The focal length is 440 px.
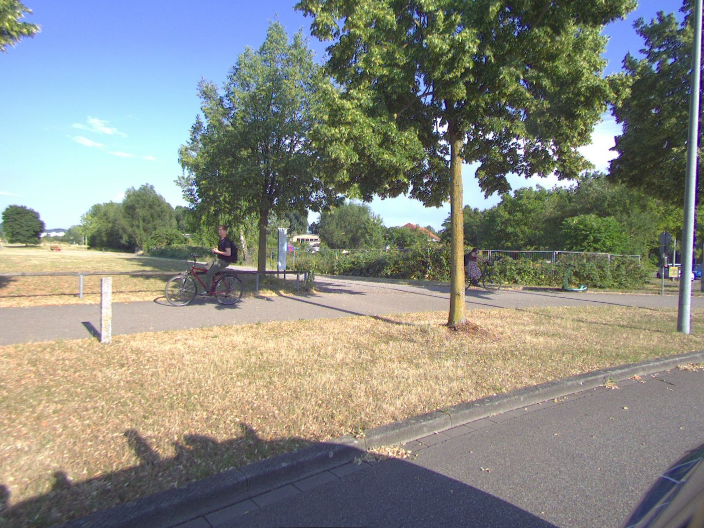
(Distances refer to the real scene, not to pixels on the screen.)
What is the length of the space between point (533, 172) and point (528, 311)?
3.98 m

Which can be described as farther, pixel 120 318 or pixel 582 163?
pixel 582 163

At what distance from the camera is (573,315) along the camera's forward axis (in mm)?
11335

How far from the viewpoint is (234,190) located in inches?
569

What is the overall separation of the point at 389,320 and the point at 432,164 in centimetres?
324

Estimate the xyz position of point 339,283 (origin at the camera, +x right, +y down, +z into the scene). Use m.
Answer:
(-0.52, 0.72, 16.61)

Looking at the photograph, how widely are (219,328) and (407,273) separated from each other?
2015 cm

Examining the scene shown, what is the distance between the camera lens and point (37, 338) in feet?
20.2

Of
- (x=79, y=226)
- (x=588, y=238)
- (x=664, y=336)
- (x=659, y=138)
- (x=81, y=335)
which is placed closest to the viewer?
(x=81, y=335)

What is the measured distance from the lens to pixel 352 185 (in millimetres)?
6532

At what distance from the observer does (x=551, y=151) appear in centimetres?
917

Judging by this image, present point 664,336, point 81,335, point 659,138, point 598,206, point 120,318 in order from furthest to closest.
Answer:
point 598,206 > point 659,138 > point 664,336 > point 120,318 > point 81,335

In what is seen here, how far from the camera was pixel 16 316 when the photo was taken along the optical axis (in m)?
7.58

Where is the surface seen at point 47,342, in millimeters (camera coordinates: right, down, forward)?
(-4236, 1049, 5821)

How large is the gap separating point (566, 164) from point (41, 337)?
9900 millimetres

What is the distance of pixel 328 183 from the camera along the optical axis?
21.1 feet

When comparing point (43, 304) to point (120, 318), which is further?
point (43, 304)

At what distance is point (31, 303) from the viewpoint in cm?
887

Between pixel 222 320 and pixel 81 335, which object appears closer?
pixel 81 335

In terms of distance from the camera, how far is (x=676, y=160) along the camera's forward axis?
1134cm

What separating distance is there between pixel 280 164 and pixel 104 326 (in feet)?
23.5

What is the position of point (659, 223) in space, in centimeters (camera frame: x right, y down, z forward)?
(2125, -273, 3175)

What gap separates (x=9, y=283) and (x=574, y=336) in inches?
538
